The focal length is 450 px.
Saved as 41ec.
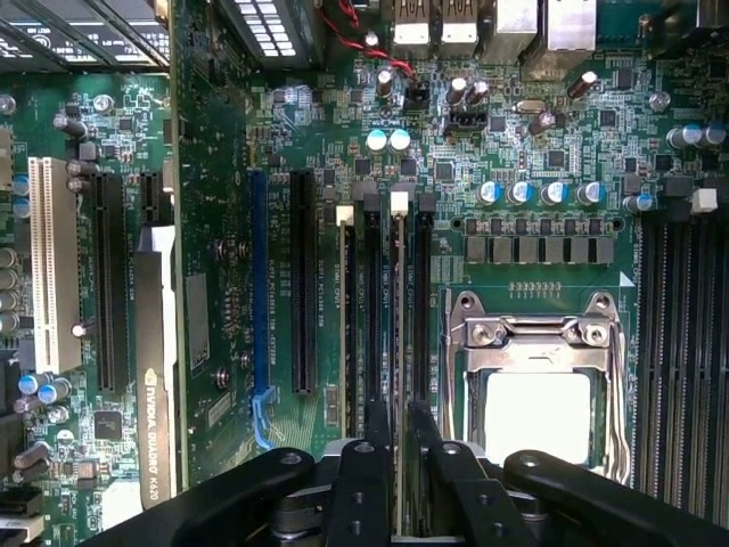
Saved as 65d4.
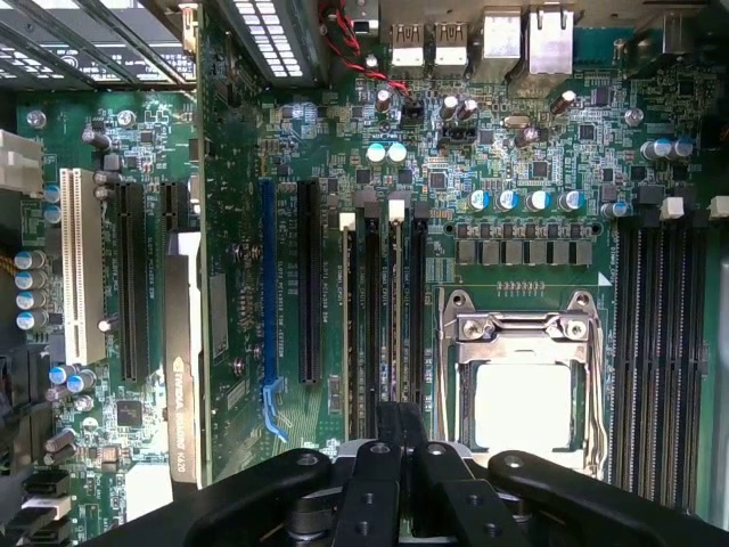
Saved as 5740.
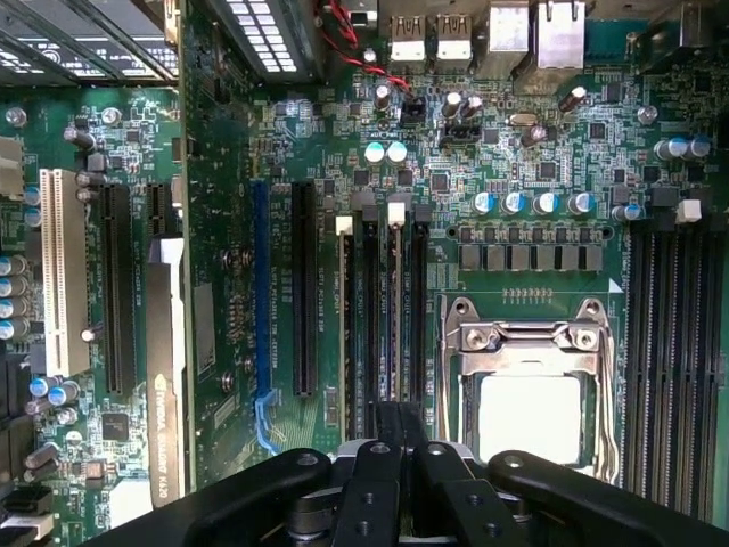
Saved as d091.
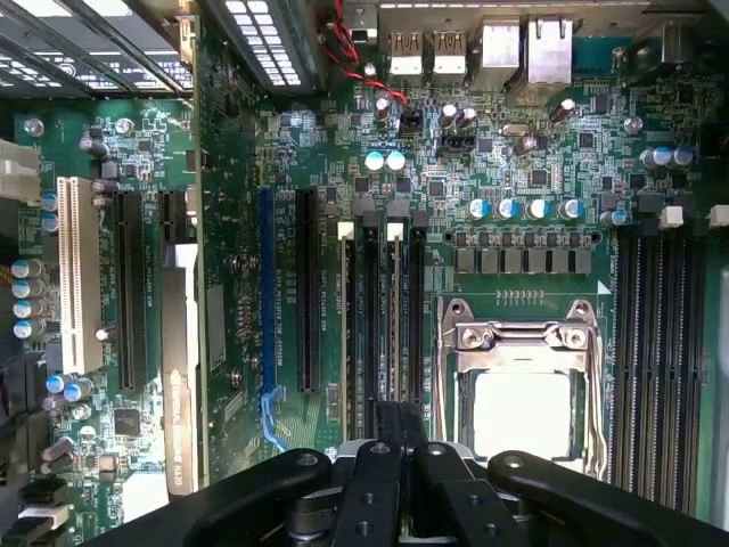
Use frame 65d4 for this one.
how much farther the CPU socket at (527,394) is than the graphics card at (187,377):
0.062 m
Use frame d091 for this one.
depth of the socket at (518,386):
0.199 m
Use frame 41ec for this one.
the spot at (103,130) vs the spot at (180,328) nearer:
the spot at (180,328)
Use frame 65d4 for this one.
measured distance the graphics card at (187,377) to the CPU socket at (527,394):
0.144 m
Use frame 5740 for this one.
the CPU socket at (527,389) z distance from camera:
0.189 m
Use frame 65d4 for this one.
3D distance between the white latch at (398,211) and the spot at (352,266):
0.031 m
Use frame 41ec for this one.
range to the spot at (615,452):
0.185 m
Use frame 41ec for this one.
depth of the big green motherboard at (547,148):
0.183 m
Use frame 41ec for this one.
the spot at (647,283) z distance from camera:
0.184 m
